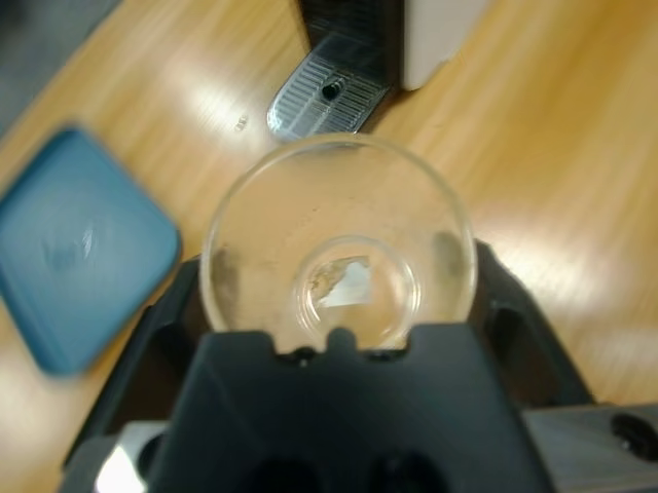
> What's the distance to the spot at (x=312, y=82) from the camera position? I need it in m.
Somewhere near 0.256 metres.
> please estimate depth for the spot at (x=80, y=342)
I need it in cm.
26.8 centimetres.
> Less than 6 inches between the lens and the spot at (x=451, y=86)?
No
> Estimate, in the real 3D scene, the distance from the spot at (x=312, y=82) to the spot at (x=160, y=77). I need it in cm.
Roughly 19.4 centimetres in a straight line.
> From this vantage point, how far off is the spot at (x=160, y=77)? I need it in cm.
Looks like 33.1 centimetres.
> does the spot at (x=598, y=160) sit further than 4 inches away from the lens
Yes
